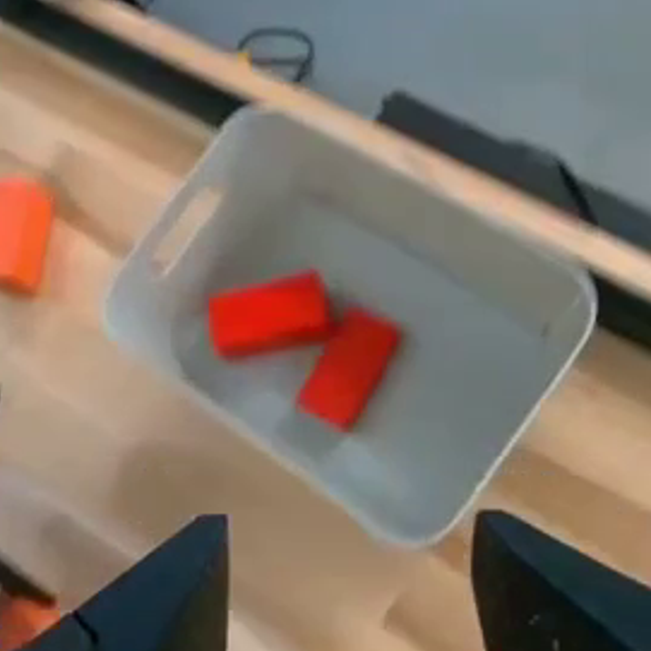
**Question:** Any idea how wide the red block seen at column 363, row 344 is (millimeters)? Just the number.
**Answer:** 32

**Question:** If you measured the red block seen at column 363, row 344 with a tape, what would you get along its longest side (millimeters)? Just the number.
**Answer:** 58

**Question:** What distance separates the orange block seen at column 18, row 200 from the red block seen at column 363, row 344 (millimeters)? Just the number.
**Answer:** 225

